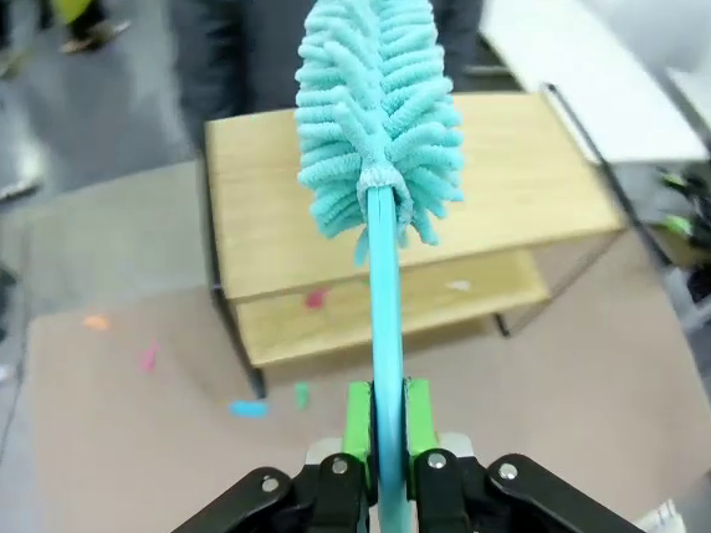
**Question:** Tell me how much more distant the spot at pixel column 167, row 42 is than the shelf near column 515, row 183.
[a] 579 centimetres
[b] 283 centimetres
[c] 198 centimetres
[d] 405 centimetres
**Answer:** c

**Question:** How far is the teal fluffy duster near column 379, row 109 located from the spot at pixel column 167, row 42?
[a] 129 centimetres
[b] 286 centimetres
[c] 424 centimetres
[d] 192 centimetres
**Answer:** b

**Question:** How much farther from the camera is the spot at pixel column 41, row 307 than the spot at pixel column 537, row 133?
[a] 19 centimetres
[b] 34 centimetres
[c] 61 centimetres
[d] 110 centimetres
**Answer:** d

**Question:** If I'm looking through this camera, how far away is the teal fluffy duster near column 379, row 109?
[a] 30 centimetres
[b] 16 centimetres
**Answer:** b

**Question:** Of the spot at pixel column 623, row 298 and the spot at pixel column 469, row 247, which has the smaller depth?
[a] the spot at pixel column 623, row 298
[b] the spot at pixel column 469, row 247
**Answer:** b

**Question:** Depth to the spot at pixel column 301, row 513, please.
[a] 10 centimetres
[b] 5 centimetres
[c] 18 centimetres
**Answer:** a

